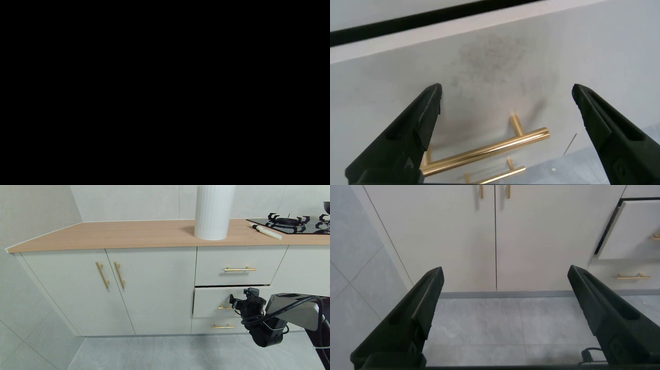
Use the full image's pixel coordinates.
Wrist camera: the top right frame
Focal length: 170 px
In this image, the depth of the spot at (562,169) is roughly 57 centimeters.
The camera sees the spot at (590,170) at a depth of 56 centimeters.
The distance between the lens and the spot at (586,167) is 56 centimeters.
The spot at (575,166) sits 57 centimeters from the camera.
